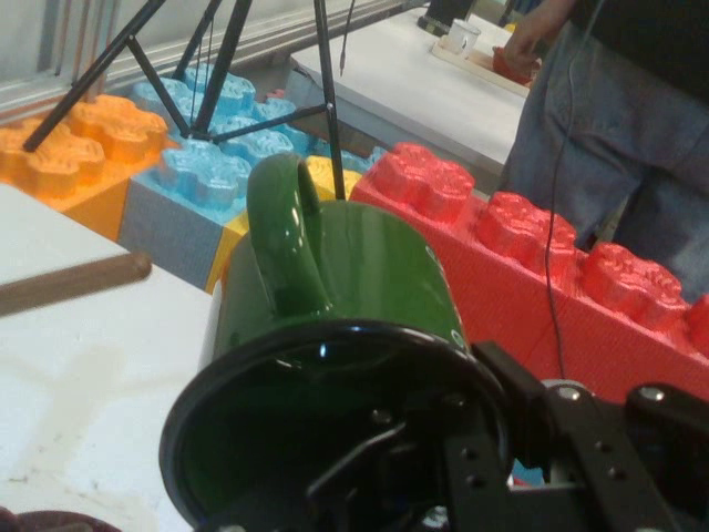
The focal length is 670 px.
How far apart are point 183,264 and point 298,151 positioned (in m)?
0.322

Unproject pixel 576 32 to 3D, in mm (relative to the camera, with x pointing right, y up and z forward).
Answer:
(350, 368, 1070)

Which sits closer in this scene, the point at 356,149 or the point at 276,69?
the point at 356,149

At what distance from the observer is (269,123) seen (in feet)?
3.360

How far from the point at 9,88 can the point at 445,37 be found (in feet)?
4.128

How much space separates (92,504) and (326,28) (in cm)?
71.4

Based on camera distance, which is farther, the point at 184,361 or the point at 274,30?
the point at 274,30

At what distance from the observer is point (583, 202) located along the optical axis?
116.7 cm

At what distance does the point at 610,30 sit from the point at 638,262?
0.374 metres

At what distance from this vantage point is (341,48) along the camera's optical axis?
1.523m

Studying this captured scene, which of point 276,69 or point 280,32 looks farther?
point 276,69

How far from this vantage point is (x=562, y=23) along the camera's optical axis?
1.124m

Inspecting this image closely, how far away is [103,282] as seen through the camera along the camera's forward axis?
0.620ft

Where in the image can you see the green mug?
(366,267)

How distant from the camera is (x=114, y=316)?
1.957 ft

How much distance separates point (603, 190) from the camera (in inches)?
45.45

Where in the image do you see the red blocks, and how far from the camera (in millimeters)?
(532, 255), 846 millimeters

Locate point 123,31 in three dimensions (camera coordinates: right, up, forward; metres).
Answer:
(-0.284, 0.286, 0.829)

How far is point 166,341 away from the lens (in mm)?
594

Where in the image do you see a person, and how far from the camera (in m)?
(620, 111), 1.066 m
